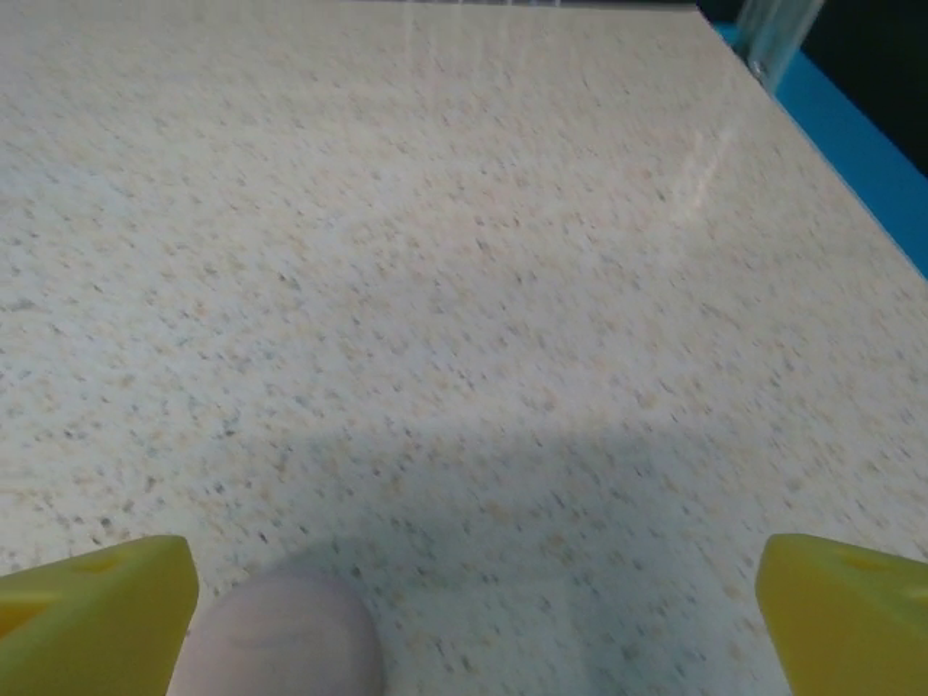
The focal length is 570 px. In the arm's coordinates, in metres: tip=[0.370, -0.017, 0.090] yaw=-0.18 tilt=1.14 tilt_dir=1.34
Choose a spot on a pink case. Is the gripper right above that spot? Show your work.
Pink case: pixel (283, 638)
Spot straight below the gripper: (445, 660)
Error right in the picture ~ -0.041 m
Error up in the picture ~ 0.001 m
Picture right, in the arm's axes = (cos(yaw), sin(yaw)) = (cos(-0.18), sin(-0.18)) = (0.984, -0.179)
Picture up, in the arm's axes = (-sin(yaw), cos(yaw)) = (0.179, 0.984)
Move = error right * picture right + error up * picture up = -0.041 * (0.984, -0.179) + 0.001 * (0.179, 0.984) = (-0.040, 0.008) m
Target = tip + move = (0.370, -0.017) + (-0.040, 0.008) = (0.330, -0.009) m
Distance to move = sqrt((-0.040)**2 + 0.008**2) = 0.041 m
Lined up (within 0.02 m)? 0.041 >= 0.02, so no
